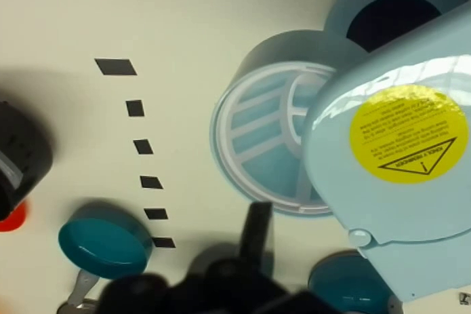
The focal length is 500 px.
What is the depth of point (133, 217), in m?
0.62
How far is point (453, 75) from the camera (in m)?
0.25
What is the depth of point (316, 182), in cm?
30.4
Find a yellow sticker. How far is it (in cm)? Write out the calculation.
Pixel: (410, 129)
Edges: (350, 133), (467, 133)
Apparent size = 467 - 350 = 117 px
Real size ≈ 6.4 cm
Distance from the camera = focal length × real size / apparent size = 500 × 6.4 / 117 = 27.4 cm
